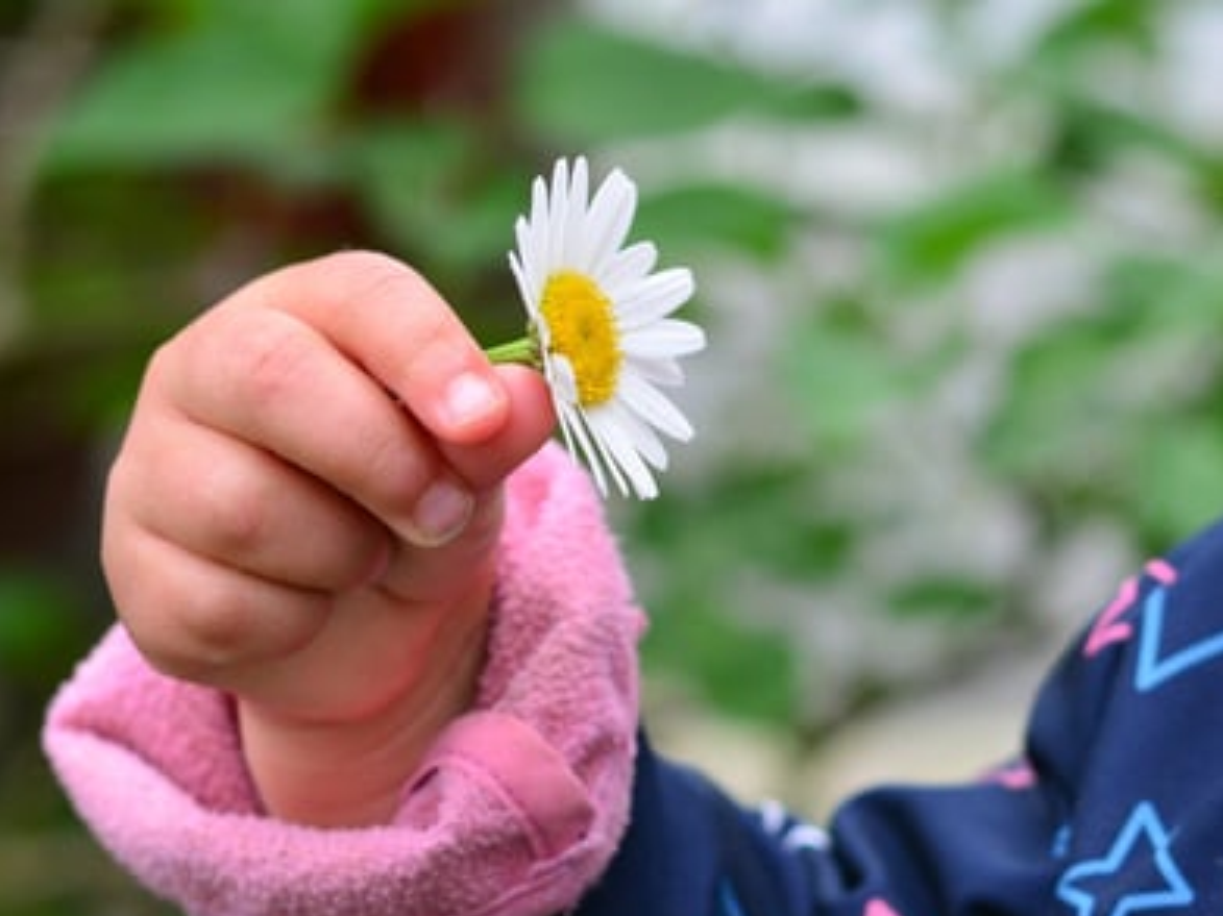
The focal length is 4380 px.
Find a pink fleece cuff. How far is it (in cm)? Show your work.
Position in the image: (445, 823)
Edges: (126, 867), (633, 692)
Apparent size = sqrt((633 - 126)^2 + (867 - 692)^2) = 536 px
Physical size: about 8.3 cm
Depth = focal length * physical size / apparent size = 4380 * 8.3 / 536 = 67.8 cm
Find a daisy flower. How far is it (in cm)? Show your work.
Position in the image: (602, 326)
Edges: (564, 161), (642, 495)
Apparent size = sqrt((642 - 564)^2 + (495 - 161)^2) = 343 px
Physical size: about 4.3 cm
Depth = focal length * physical size / apparent size = 4380 * 4.3 / 343 = 54.9 cm
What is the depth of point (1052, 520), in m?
0.986
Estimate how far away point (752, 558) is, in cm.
98.7
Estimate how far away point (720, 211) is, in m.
0.873
